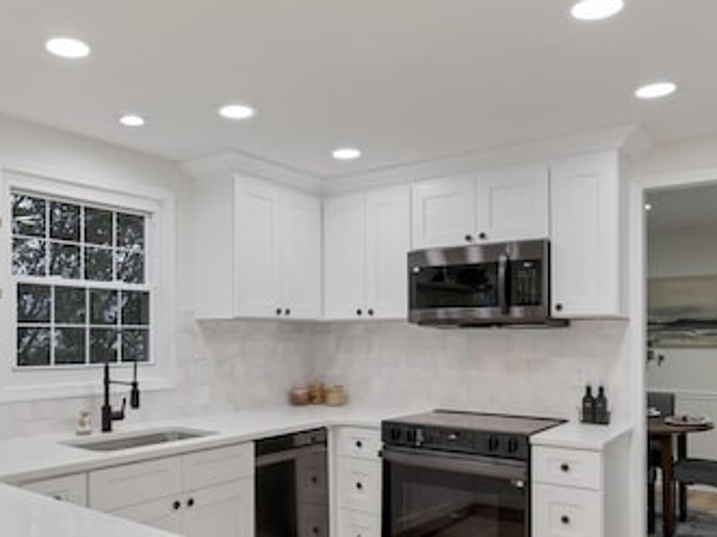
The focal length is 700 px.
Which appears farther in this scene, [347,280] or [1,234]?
[347,280]

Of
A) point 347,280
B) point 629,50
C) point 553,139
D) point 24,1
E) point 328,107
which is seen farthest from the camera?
point 347,280

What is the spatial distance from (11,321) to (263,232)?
4.90ft

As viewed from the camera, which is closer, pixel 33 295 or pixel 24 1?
pixel 24 1

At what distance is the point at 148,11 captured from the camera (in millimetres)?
2206

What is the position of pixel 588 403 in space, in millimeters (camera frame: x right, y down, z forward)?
(1199, 724, 3727)

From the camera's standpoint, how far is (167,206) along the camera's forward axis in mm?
3870

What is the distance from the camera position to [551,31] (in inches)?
96.2

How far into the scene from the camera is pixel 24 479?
2.29 m

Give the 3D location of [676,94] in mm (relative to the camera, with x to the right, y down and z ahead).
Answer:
(1289, -696, 3073)

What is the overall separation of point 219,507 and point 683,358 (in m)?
4.99

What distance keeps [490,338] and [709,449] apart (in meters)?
3.36

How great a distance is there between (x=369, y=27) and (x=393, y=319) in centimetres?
225

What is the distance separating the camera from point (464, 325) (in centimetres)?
418

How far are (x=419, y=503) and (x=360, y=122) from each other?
6.26ft

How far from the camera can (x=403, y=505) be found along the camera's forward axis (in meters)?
3.56

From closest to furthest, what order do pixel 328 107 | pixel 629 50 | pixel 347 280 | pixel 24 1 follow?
pixel 24 1
pixel 629 50
pixel 328 107
pixel 347 280

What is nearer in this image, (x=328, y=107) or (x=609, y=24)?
(x=609, y=24)

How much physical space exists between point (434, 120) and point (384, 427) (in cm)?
157

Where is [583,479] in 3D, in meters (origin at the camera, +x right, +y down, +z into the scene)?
(1.00, 0.95, 3.13)

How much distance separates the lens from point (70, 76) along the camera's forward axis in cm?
267

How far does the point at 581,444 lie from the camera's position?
3.13 metres

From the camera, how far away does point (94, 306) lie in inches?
139
